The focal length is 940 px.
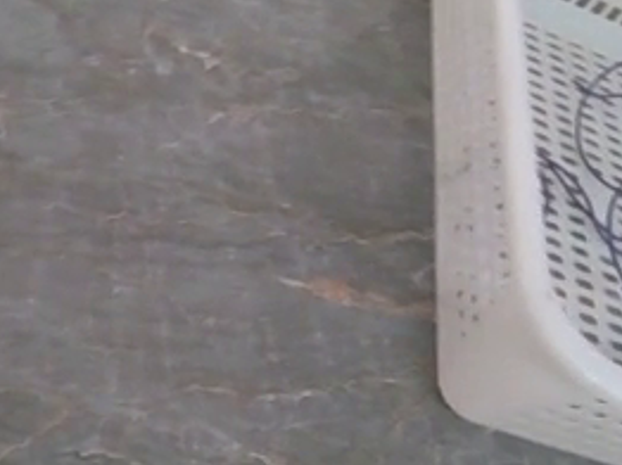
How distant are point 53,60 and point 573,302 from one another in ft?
0.84

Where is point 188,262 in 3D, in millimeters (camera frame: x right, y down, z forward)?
(-49, 12, 369)

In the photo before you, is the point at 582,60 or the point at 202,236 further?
the point at 582,60

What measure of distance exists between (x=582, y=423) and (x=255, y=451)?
118 mm

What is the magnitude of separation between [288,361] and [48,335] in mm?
96

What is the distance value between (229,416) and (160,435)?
0.094 feet

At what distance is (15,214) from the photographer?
1.124 ft

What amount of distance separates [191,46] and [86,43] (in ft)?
0.17

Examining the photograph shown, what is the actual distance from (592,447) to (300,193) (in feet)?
0.51

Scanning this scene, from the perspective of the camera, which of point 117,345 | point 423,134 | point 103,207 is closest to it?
point 117,345

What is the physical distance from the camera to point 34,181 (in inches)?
13.95

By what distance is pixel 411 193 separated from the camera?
0.45m

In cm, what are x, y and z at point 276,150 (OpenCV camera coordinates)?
(-1.6, -3.6, 42.3)

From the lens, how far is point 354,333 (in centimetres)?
38.9

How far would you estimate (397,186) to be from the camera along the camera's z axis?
0.45 metres

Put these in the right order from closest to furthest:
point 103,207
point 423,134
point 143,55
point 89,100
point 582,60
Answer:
point 103,207 → point 89,100 → point 143,55 → point 423,134 → point 582,60

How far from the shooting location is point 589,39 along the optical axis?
573 millimetres

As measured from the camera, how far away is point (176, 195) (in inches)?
15.10

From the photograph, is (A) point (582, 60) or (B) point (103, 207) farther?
(A) point (582, 60)

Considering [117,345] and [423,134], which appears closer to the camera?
[117,345]

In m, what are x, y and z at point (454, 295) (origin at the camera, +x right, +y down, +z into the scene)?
(0.055, 0.025, 0.380)

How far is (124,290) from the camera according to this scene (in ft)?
1.14

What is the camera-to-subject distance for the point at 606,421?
34.3cm
